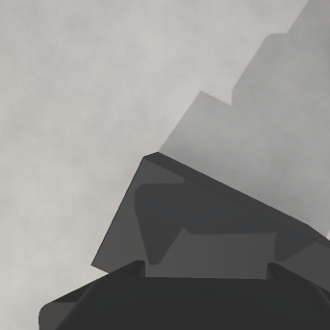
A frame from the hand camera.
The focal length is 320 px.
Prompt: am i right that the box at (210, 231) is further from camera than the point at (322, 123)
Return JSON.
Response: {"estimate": false}

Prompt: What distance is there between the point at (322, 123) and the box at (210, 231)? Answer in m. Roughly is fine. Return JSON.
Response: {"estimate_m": 0.13}

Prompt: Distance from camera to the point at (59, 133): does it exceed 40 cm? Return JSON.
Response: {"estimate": false}

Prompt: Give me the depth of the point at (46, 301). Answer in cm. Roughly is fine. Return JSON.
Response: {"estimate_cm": 26}

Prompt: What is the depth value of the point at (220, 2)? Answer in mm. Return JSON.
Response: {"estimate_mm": 234}

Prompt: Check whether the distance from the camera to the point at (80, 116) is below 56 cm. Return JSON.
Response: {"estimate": true}

